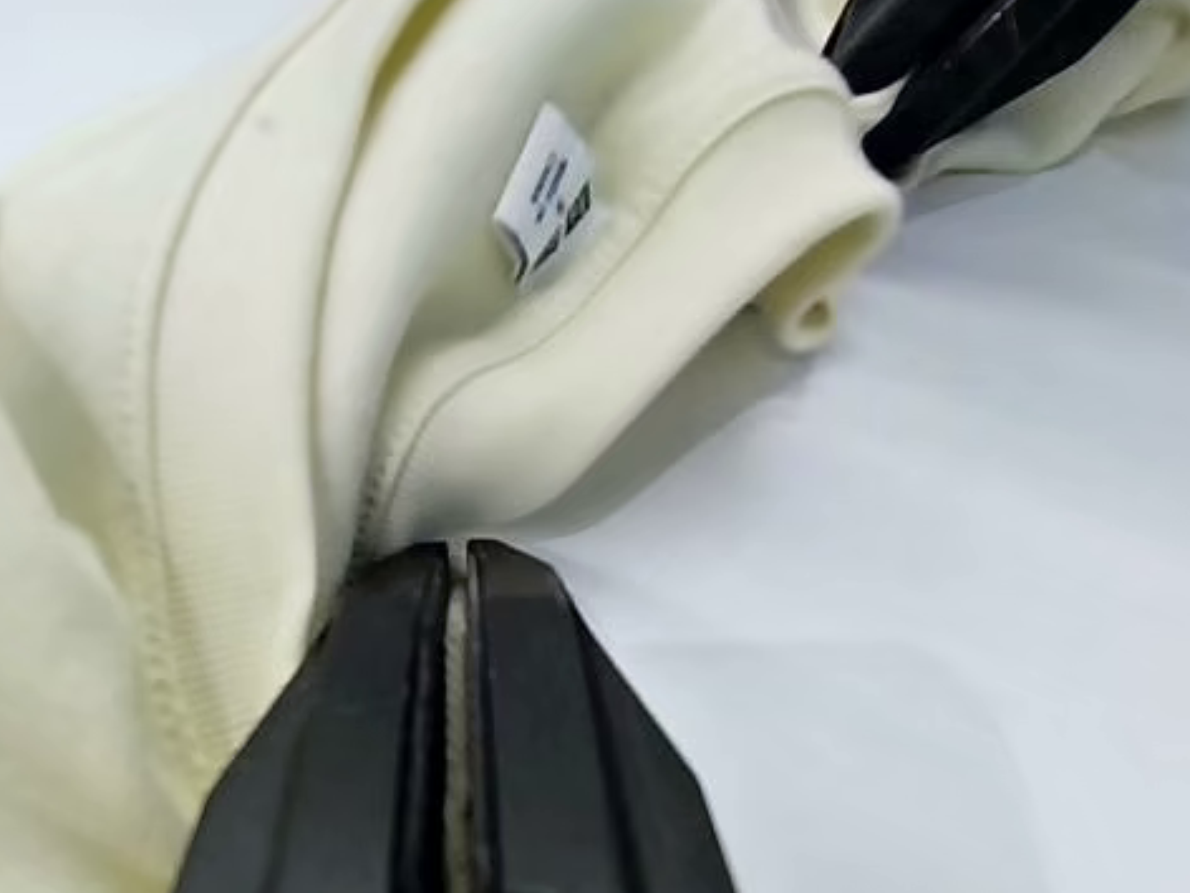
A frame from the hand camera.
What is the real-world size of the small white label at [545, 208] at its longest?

21 millimetres

